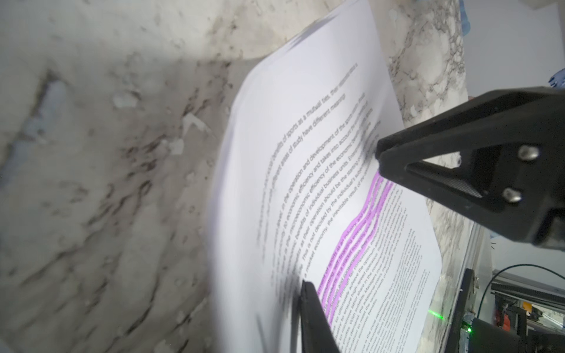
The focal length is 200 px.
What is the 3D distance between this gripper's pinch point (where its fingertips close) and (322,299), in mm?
38

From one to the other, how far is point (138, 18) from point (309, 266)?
120 millimetres

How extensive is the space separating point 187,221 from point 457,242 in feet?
1.389

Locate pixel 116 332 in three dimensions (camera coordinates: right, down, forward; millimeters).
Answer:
(-51, 43, 60)

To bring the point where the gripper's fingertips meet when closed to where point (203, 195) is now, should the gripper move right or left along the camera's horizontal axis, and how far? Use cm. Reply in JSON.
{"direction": "left", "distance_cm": 3.1}

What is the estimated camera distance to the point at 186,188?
0.231ft

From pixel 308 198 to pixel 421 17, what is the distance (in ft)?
0.730

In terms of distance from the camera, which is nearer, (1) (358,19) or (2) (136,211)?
(2) (136,211)

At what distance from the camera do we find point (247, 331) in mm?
88

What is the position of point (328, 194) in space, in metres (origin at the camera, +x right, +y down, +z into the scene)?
(0.025, 0.008, 0.116)

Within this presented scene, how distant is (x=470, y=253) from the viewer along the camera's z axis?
390 millimetres

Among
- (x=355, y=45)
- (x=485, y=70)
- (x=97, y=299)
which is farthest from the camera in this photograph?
(x=485, y=70)

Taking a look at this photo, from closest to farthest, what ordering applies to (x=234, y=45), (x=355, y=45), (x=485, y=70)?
(x=234, y=45)
(x=355, y=45)
(x=485, y=70)

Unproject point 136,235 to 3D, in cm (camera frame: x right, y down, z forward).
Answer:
(-4.7, 1.6, 6.2)

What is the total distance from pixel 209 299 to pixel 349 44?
14.3 centimetres

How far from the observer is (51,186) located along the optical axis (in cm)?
5.1

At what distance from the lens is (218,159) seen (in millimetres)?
77

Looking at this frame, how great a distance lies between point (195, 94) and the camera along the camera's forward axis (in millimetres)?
71

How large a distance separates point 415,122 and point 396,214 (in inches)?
3.62

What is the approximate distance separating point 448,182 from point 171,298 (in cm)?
13.8

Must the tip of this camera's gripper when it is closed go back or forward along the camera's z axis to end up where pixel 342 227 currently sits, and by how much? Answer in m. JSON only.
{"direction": "forward", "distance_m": 0.032}

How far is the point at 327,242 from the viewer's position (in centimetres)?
12.0

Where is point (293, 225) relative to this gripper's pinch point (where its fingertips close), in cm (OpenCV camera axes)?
(0.4, -2.9, 0.6)

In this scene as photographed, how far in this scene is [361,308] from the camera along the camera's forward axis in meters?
0.148

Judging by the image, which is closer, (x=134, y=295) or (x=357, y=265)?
(x=134, y=295)

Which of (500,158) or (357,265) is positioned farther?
(357,265)

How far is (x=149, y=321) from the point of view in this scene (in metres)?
0.065
